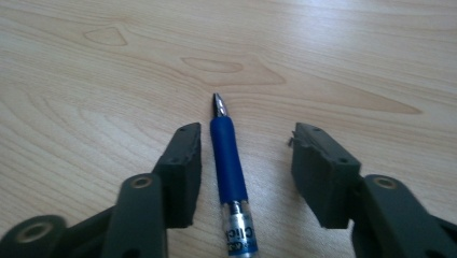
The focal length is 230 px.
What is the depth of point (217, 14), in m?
0.155
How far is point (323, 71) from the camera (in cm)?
13.3
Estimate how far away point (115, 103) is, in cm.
12.5
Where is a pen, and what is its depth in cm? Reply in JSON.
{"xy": [237, 217], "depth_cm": 9.1}
